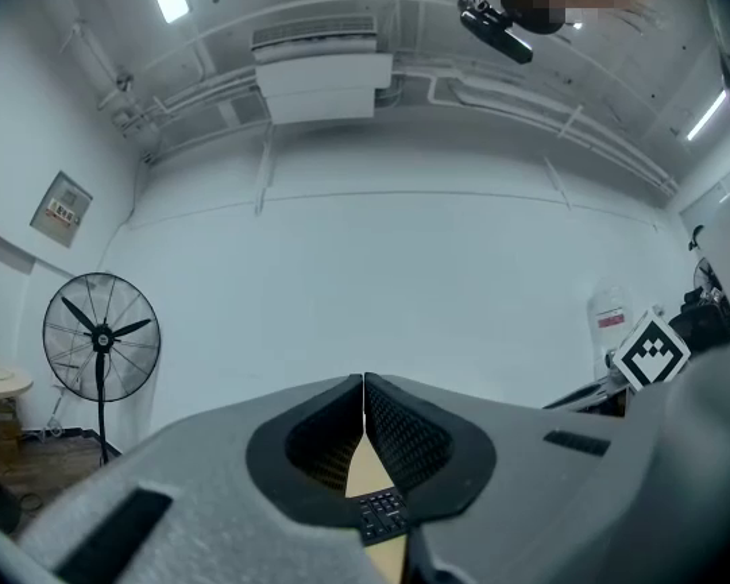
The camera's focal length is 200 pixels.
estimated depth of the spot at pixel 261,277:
110.0 cm.
